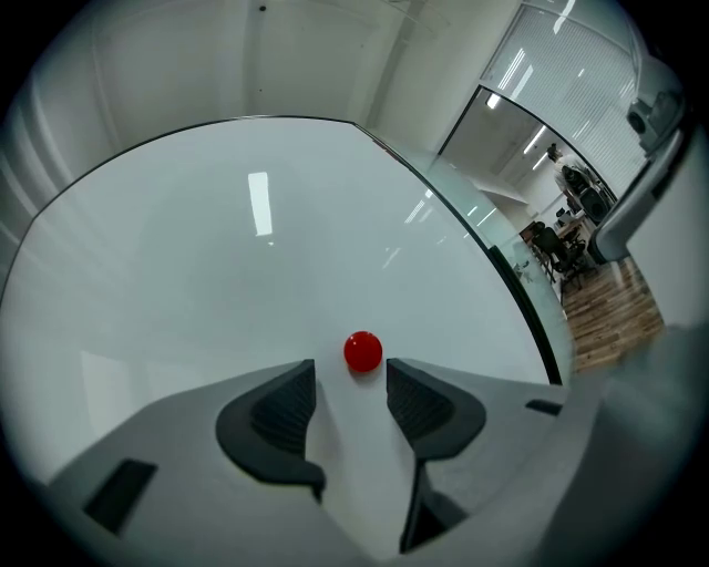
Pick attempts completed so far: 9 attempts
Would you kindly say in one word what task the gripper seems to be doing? Grasping
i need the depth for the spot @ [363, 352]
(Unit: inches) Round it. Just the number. 5
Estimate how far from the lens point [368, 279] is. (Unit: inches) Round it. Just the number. 6
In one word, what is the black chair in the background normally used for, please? Sitting
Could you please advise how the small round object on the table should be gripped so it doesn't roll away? Gently, from both sides
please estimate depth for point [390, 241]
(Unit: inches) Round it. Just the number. 8
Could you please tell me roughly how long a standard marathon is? A standard marathon is about 42.2 kilometres long.
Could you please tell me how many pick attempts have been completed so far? 9 attempts
